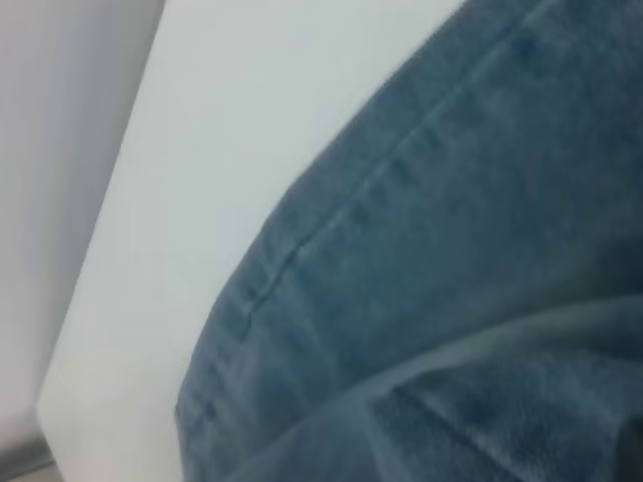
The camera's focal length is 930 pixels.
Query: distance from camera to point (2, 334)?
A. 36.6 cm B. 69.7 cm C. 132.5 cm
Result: B
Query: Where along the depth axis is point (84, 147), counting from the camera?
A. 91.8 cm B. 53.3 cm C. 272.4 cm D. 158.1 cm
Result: B
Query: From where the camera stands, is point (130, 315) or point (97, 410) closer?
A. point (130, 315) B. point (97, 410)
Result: A
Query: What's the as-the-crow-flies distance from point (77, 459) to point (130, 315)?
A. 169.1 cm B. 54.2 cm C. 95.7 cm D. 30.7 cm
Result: D
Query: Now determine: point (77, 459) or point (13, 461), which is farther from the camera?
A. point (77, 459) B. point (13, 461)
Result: B
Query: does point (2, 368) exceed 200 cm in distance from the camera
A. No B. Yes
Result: A
